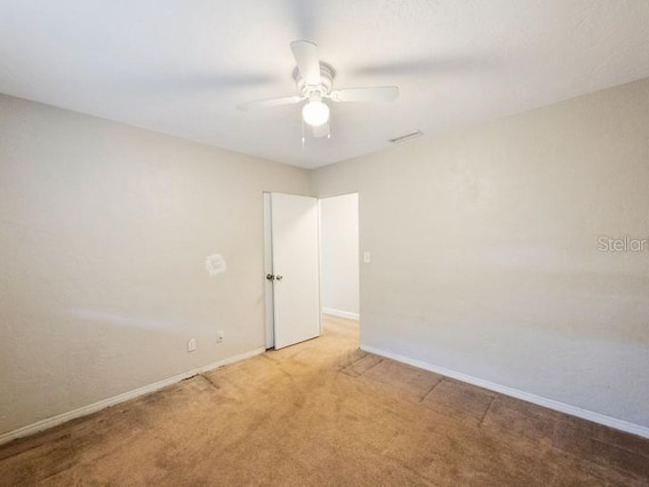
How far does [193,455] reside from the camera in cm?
182

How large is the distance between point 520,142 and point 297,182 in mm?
2577

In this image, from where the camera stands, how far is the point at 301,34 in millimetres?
1457

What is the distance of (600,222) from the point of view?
210 cm

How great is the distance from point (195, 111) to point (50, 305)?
189cm

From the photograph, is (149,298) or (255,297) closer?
(149,298)

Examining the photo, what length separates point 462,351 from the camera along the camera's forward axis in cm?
280

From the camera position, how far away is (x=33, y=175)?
2.04 metres

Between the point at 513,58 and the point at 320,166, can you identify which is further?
the point at 320,166

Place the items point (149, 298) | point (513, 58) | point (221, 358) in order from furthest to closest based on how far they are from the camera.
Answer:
point (221, 358) → point (149, 298) → point (513, 58)

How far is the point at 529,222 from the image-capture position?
2.39 meters

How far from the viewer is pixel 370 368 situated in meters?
3.06

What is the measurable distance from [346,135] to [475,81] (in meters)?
1.22

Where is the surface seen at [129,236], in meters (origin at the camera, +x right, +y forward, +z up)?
(-1.77, 2.49, 0.07)

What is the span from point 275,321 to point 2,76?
3.14 m

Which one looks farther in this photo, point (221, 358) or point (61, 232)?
point (221, 358)

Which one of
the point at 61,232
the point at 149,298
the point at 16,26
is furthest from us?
the point at 149,298

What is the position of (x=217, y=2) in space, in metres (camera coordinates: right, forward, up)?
(-0.49, 1.26, 1.09)

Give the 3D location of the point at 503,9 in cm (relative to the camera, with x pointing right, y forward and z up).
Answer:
(85, 134, 111)

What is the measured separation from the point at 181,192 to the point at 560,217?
3.41m

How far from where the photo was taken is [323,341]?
393cm

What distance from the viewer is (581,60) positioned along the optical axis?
1728mm

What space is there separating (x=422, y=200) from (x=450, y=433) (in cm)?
211
